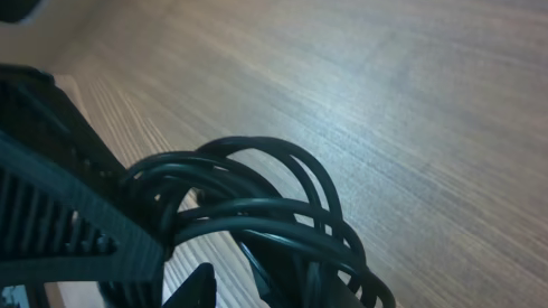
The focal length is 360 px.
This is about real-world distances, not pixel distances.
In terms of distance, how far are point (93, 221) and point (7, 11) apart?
0.07 meters

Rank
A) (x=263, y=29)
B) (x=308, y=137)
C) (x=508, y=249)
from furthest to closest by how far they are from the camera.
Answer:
(x=263, y=29) → (x=308, y=137) → (x=508, y=249)

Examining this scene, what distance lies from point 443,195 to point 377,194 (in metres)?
0.04

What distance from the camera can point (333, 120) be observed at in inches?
12.64

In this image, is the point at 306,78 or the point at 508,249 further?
the point at 306,78

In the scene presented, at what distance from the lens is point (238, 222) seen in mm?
105

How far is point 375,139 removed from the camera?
29.4 centimetres

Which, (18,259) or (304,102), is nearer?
(18,259)

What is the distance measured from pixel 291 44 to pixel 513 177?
0.24 meters

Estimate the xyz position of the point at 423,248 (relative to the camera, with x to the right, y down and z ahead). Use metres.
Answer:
(0.100, 0.063, 0.245)

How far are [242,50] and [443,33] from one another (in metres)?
0.22

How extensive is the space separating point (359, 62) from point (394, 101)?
0.06 metres

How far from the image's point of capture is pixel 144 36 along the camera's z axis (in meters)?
0.56

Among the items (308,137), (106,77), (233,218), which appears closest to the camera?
(233,218)

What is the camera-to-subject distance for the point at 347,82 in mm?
331

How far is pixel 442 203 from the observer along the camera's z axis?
25.0cm

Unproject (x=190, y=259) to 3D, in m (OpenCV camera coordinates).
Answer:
(-0.077, 0.098, 0.336)

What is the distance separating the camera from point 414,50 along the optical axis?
31.1 cm

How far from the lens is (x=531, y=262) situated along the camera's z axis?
214 mm

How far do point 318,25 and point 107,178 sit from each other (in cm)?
31.5

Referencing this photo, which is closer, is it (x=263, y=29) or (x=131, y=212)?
(x=131, y=212)

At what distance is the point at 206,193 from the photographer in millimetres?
115

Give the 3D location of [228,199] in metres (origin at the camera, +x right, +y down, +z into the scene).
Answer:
(-0.014, 0.014, 0.110)
